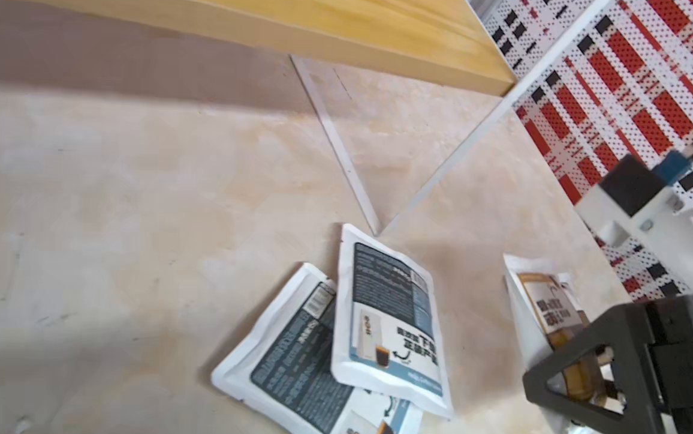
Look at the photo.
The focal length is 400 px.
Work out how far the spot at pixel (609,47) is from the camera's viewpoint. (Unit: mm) It's 576 mm away.
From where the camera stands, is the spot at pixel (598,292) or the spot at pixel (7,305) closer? It's the spot at pixel (7,305).
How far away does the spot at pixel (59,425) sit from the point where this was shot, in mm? 194 mm, roughly.
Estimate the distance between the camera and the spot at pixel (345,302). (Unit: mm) 263 mm.
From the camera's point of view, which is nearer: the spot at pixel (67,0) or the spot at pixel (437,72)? It looks like the spot at pixel (67,0) is nearer.
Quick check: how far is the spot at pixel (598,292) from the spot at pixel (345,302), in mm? Roughly 380 mm in a straight line.
